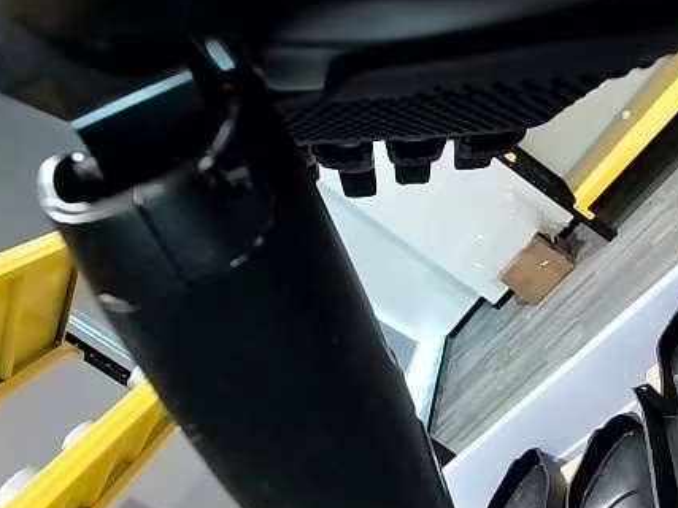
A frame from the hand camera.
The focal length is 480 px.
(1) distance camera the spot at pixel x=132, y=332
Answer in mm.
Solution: 61 mm
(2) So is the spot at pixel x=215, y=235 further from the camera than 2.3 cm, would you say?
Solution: Yes
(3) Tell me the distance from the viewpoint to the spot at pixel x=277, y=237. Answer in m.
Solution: 0.059 m
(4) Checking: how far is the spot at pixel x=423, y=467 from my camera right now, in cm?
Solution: 7.8 cm
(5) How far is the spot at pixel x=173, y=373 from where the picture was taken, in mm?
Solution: 63 mm
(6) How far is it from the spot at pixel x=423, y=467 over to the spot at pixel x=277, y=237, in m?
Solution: 0.049 m
